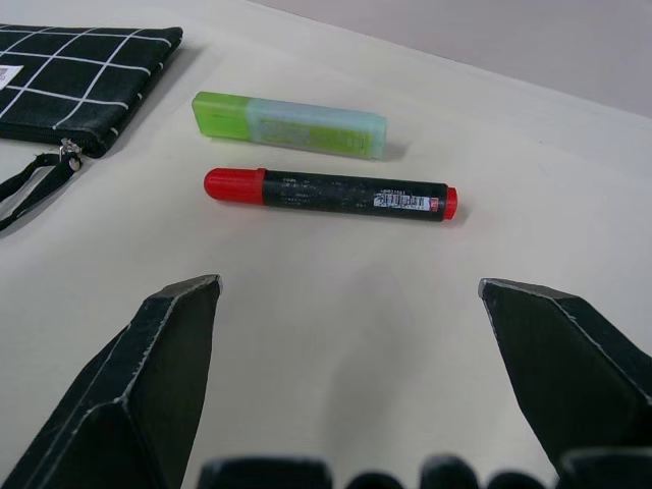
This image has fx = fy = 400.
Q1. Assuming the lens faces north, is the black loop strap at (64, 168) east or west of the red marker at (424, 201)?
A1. west

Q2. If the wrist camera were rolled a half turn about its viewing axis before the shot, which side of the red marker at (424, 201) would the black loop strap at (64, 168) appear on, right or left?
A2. right

